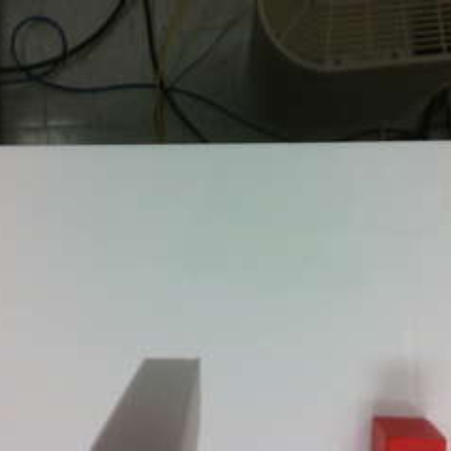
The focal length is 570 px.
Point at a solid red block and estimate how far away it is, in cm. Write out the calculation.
Pixel: (408, 433)
Opposite edges: (373, 434), (440, 434)
Size in the image = 440 - 373 = 67 px
Actual size ≈ 3.2 cm
Depth = focal length * actual size / size in the image = 570 * 3.2 / 67 = 27.2 cm
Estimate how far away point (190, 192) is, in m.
0.30
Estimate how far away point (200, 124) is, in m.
1.21
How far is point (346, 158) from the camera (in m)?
0.30
